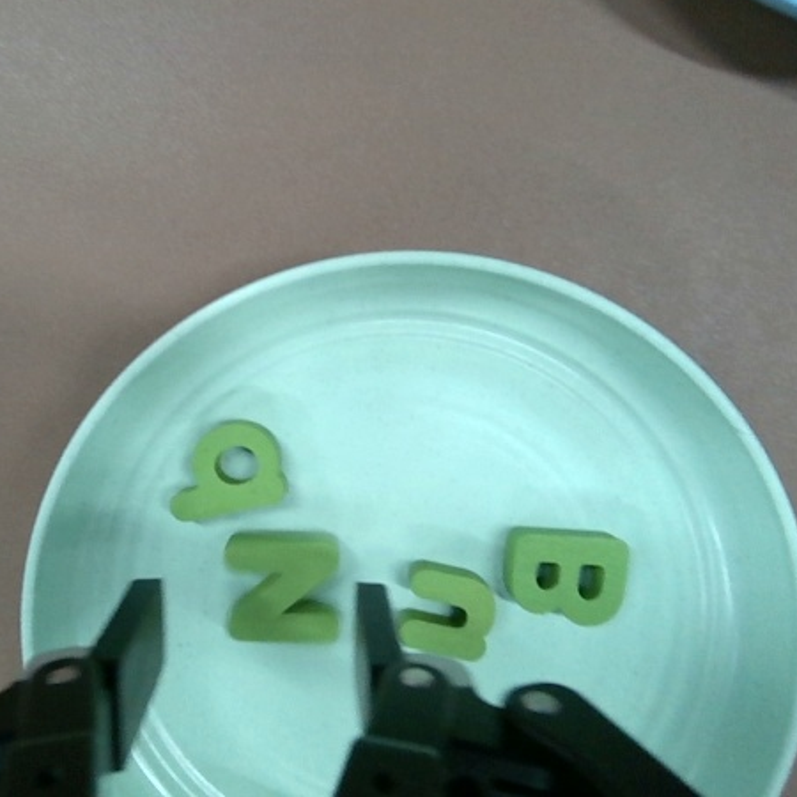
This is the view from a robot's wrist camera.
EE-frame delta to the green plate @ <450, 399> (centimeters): right by 5.1, up by 5.5, forward by 2.6
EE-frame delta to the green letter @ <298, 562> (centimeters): right by 0.9, up by 1.0, forward by 2.4
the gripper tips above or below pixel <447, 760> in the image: above
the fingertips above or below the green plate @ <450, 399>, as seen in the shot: below
